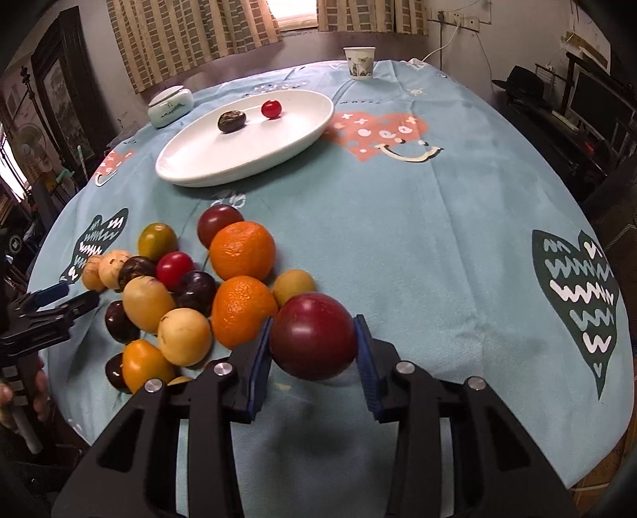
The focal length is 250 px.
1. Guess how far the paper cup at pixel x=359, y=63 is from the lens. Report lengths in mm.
406 millimeters.
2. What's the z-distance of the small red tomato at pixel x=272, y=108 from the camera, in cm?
31.4 centimeters.
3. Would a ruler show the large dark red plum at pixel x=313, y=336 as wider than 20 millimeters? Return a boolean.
True
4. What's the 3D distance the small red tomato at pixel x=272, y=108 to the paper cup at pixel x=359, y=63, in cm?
28.1 centimeters.
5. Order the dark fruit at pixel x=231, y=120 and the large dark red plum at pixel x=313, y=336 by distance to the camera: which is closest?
The large dark red plum.
